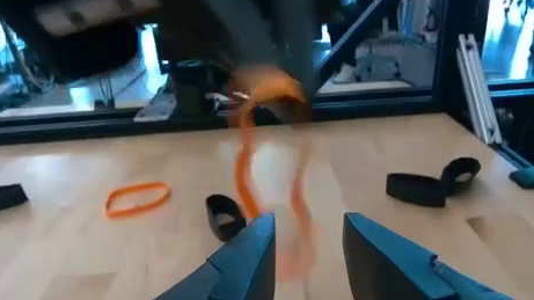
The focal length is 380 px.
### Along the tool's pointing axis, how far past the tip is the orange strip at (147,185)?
Around 27.4 centimeters

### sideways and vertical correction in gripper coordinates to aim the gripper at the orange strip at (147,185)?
Left 15.0 centimeters, then down 9.7 centimeters

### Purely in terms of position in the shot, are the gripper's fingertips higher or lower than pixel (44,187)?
Lower

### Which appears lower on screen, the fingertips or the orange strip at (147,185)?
The fingertips

